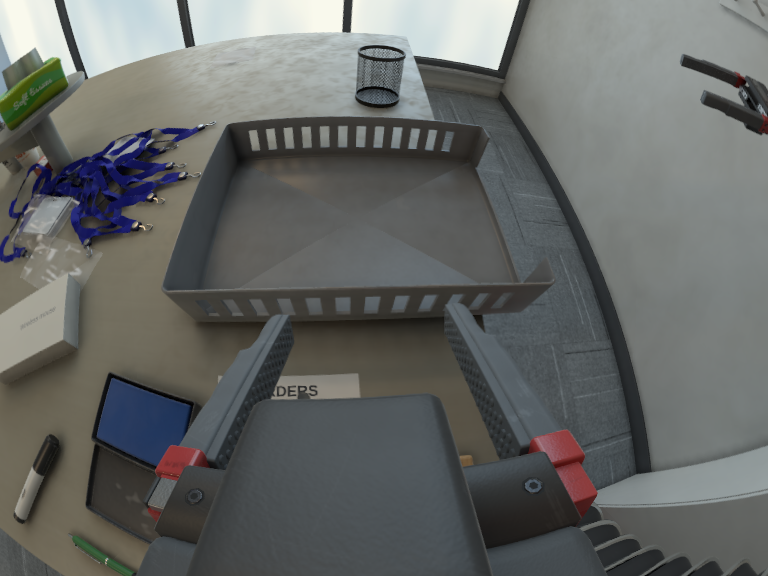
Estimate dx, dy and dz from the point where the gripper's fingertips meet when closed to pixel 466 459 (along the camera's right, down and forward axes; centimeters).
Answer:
(7.4, 11.7, 5.7)

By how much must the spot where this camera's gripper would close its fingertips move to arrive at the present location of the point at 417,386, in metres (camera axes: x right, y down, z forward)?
(0.038, 0.067, 0.103)

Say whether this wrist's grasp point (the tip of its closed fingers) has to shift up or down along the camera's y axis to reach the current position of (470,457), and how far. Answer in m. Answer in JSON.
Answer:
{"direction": "down", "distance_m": 0.116}

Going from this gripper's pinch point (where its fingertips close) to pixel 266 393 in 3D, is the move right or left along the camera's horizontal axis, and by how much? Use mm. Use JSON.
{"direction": "left", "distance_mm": 38}

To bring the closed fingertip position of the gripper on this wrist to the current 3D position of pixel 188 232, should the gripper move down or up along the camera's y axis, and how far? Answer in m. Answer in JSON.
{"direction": "up", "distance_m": 0.072}

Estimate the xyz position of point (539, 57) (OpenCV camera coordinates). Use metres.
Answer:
(1.018, -1.510, 1.553)

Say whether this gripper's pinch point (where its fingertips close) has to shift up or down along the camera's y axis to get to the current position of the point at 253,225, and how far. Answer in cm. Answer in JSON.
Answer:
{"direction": "up", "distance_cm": 9.0}

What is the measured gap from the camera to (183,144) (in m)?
0.42

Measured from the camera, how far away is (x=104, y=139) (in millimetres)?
436

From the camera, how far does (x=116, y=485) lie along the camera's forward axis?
0.18 meters

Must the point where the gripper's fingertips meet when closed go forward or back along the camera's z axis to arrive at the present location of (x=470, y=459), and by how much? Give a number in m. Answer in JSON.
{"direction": "forward", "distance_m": 0.057}

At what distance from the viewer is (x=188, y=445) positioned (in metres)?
0.07

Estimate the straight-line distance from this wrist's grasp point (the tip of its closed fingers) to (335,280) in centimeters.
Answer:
15.2

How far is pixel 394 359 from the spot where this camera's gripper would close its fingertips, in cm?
12.4

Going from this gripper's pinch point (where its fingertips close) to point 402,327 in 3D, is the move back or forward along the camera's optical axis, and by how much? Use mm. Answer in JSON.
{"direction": "forward", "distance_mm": 131}

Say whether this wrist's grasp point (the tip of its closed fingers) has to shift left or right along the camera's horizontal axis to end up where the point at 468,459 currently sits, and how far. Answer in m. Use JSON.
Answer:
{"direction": "right", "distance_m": 0.076}

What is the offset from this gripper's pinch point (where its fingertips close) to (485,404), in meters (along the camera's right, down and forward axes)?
(0.043, 0.021, -0.066)
